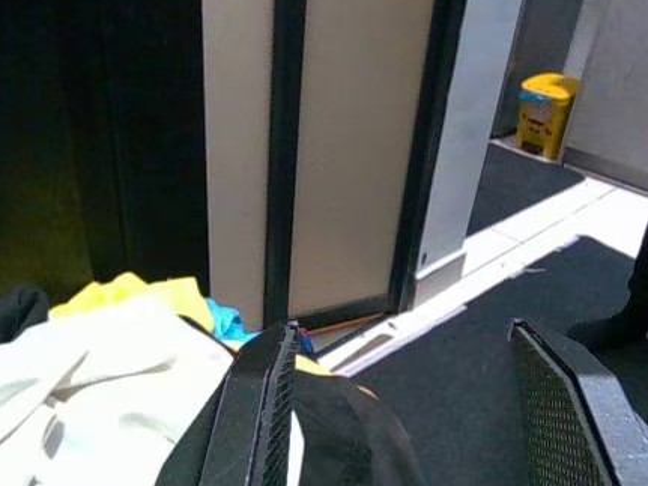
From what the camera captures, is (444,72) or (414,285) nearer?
(444,72)

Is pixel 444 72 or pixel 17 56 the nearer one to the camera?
pixel 17 56

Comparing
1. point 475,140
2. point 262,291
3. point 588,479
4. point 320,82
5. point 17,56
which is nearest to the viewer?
point 588,479

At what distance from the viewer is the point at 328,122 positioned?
105.8 centimetres

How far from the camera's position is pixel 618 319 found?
4.276ft

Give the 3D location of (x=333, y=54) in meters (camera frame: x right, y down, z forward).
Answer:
(0.016, -0.308, 1.006)

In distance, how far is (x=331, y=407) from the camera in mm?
331

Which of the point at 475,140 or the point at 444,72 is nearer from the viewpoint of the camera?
the point at 444,72

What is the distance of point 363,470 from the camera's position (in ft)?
0.99

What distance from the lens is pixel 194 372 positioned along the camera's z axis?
0.983 feet

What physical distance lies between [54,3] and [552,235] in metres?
1.53

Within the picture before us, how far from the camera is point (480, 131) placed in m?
1.28

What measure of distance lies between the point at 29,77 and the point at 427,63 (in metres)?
0.82

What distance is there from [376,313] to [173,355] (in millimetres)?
1061

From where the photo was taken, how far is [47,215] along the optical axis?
18.65 inches

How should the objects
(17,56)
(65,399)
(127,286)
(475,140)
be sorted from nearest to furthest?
1. (65,399)
2. (17,56)
3. (127,286)
4. (475,140)

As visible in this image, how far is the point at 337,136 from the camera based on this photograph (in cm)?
108.0

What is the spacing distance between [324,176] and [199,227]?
1.710ft

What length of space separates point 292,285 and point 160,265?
607mm

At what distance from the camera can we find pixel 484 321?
135.0 centimetres

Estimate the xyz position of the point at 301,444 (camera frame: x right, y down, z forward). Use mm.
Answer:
(-11, 99, 299)

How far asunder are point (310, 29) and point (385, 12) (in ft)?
0.46

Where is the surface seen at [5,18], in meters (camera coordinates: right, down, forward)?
(-0.205, -0.144, 0.398)
